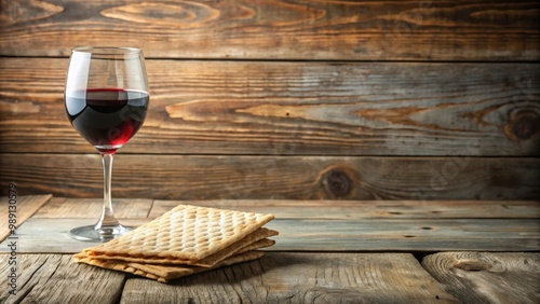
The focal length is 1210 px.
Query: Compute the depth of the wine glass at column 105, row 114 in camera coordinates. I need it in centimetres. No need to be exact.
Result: Looking through the camera, the wine glass at column 105, row 114 is about 124 centimetres away.
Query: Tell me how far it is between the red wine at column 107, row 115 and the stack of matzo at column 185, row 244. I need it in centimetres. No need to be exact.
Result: Straight-line distance, the red wine at column 107, row 115 to the stack of matzo at column 185, row 244: 17 centimetres.
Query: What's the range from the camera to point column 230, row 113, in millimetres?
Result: The distance between the lens and point column 230, row 113 is 1558 millimetres.
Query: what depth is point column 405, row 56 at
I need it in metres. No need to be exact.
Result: Along the camera's viewing axis, point column 405, row 56 is 1.55 metres out.
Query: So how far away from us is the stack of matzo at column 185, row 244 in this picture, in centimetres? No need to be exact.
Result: The stack of matzo at column 185, row 244 is at a depth of 116 centimetres.
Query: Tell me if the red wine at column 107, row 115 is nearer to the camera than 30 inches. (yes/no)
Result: no
